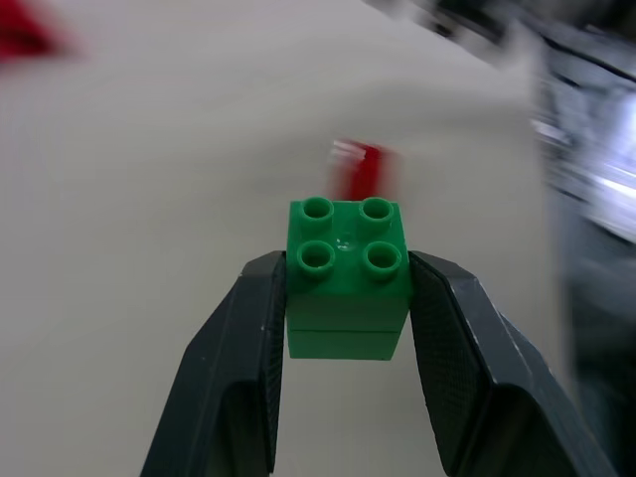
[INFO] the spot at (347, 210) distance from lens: 11cm
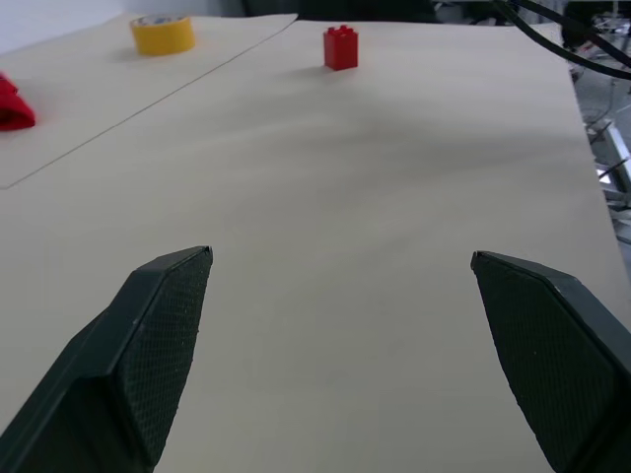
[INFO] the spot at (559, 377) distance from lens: 7cm
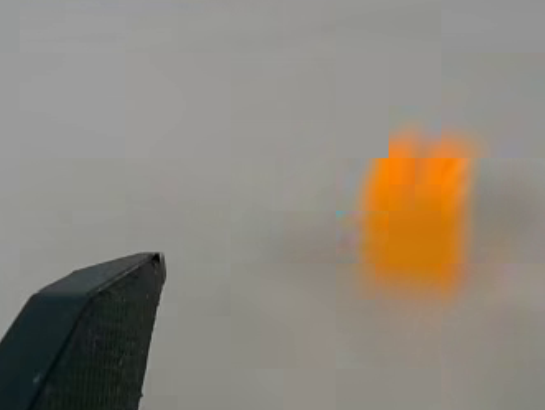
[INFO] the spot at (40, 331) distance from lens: 7cm
